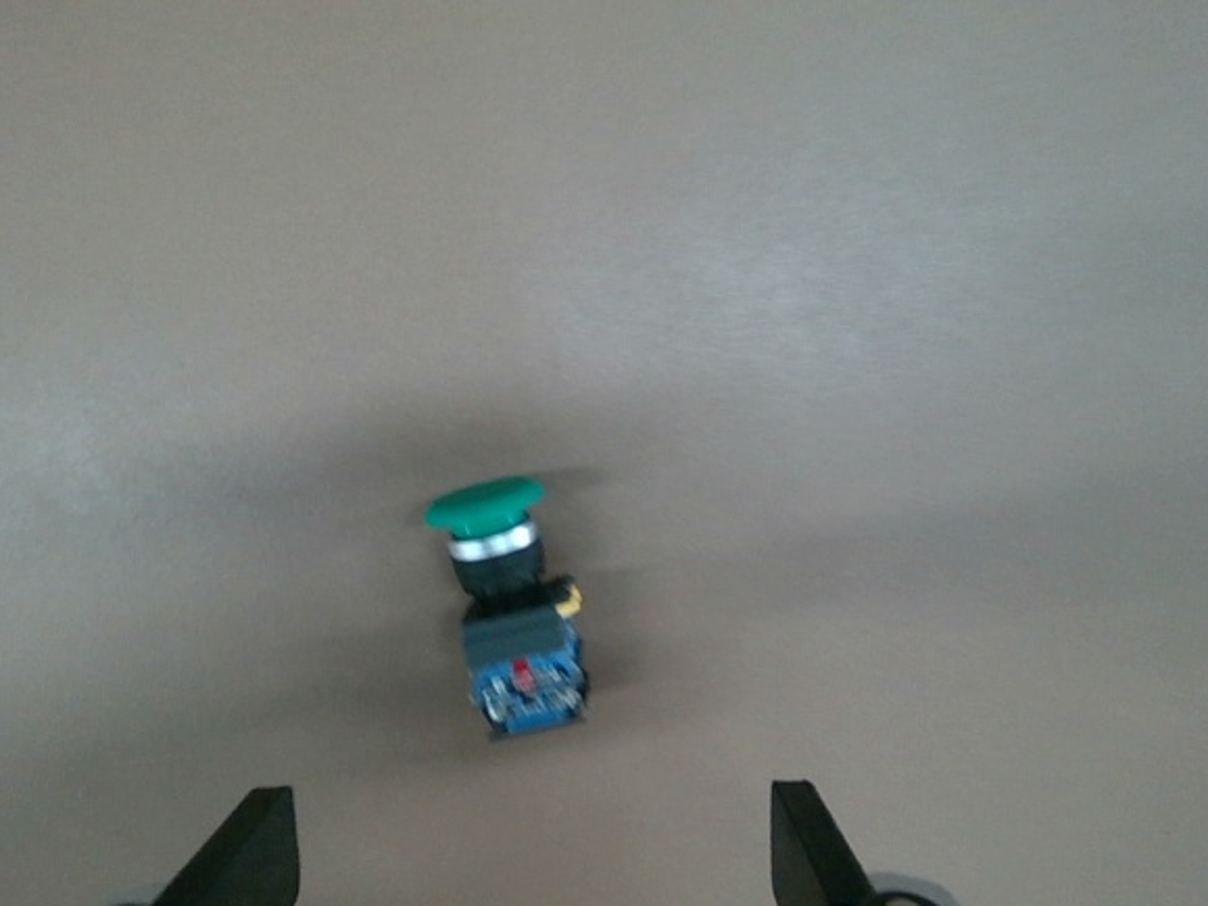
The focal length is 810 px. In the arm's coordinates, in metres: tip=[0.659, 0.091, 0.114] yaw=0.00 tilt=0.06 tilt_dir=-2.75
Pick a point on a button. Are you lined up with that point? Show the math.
Button: pixel (514, 608)
Going straight down, the gripper lands at: (568, 645)
Gap right in the image ≈ -0.018 m
Gap up in the image ≈ 0.012 m
Image right, in the arm's axes = (cos(yaw), sin(yaw)) = (cos(0.00), sin(0.00)) = (1.000, 0.000)
Image up, in the arm's axes = (-sin(yaw), cos(yaw)) = (0.000, 1.000)
Move = gap right × image right + gap up × image up = -0.018 × (1.000, 0.000) + 0.012 × (0.000, 1.000) = (-0.018, 0.012) m
Target = tip + move = (0.659, 0.091) + (-0.018, 0.012) = (0.641, 0.103) m
Length of the move = √((-0.018)² + 0.012²) = 0.022 m
Lined up (within 0.02 m)? 0.022 ≥ 0.02, so no
